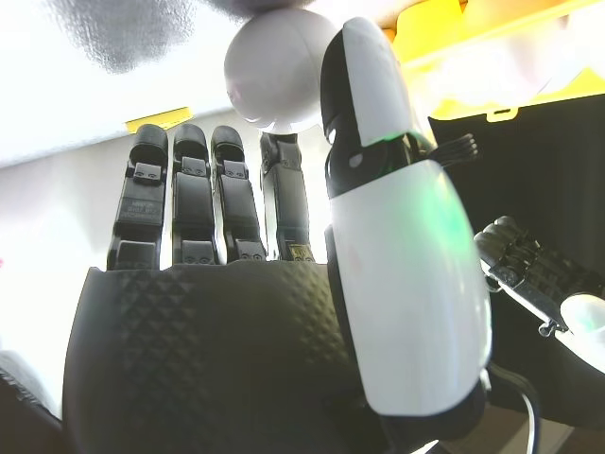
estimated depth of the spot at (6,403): 330 mm
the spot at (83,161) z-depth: 317 mm
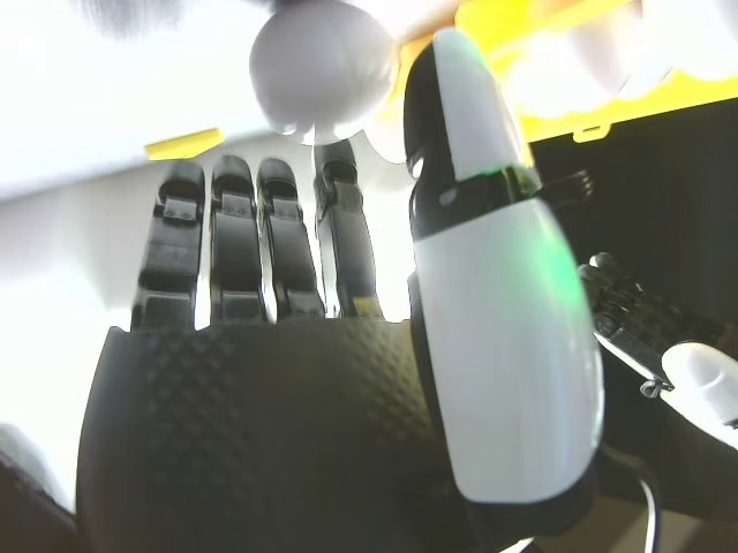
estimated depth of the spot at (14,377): 318 mm
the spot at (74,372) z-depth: 336 mm
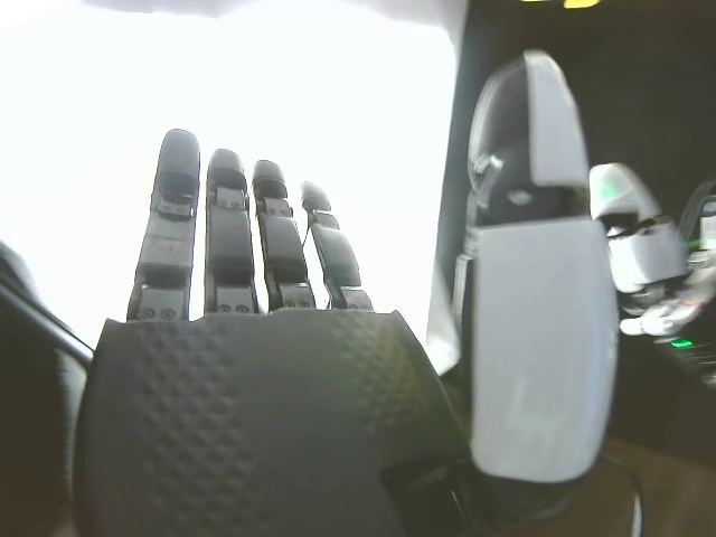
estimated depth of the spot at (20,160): 301 mm
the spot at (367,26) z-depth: 407 mm
